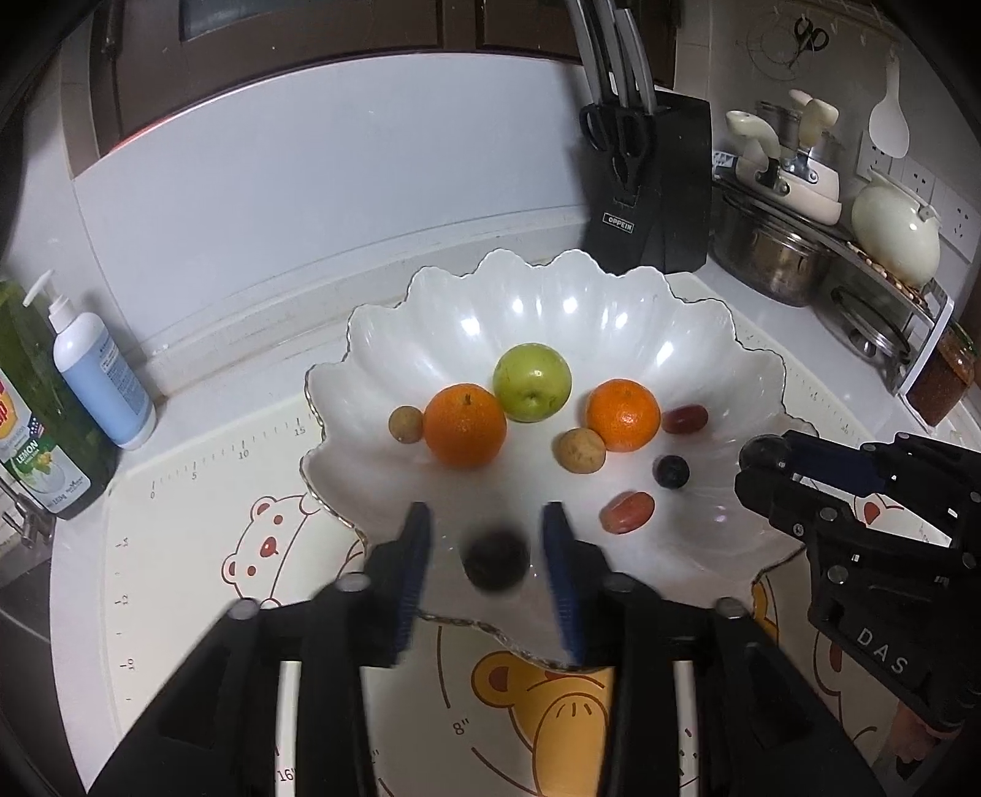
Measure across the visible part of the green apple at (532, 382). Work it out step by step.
Physical span ≈ 4.7 cm
Endpoints: (513, 347), (551, 415)
Apparent span = √((551 − 513)² + (415 − 347)²) = 78 px
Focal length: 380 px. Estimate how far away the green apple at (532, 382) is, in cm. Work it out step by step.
Distance = focal length × physical span / apparent span = 380 × 4.7 / 78 = 22.9 cm
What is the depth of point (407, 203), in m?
0.32
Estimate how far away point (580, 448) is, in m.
0.20
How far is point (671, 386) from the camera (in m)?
0.26
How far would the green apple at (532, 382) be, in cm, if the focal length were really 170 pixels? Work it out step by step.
Distance = focal length × physical span / apparent span = 170 × 4.7 / 78 = 10.2 cm
